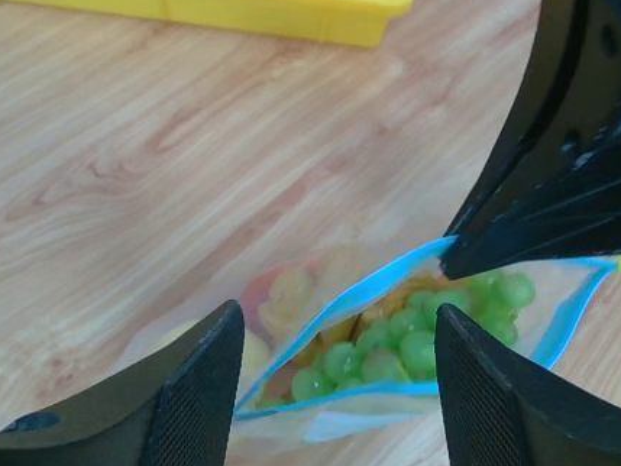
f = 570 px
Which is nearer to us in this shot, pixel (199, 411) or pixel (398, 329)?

Pixel (199, 411).

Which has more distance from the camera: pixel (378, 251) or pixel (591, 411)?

Pixel (378, 251).

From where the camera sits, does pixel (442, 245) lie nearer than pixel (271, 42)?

Yes.

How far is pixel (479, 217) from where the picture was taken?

18.9 centimetres.

